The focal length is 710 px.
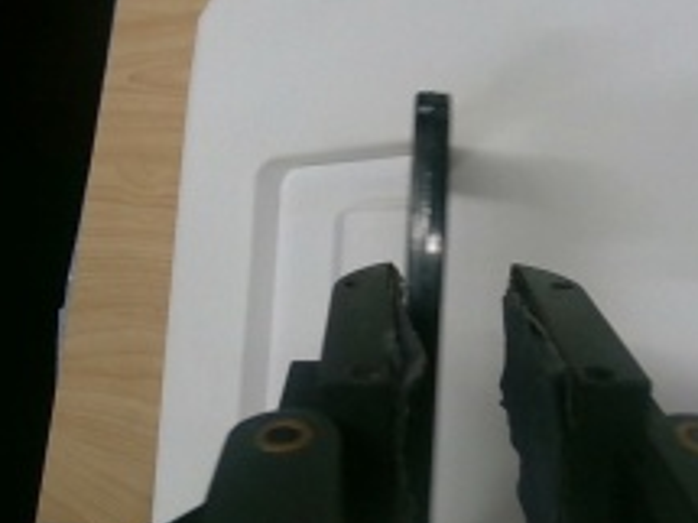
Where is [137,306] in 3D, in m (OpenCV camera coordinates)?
(-0.130, 0.029, 0.447)

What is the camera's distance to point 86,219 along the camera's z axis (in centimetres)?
49.0

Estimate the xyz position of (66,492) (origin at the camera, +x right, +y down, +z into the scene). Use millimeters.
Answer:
(-184, 151, 469)

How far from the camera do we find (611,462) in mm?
75

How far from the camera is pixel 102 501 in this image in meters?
0.447

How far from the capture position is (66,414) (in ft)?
1.566

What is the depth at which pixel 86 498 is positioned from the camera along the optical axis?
457 millimetres

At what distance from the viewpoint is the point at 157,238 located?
445 millimetres

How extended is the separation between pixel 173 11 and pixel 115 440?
0.898 feet

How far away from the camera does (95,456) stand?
45.5 cm

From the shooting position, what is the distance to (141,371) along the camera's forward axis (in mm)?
439

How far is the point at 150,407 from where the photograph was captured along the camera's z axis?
0.430 m

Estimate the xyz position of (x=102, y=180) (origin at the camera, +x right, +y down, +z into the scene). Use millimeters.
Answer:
(-165, -54, 486)
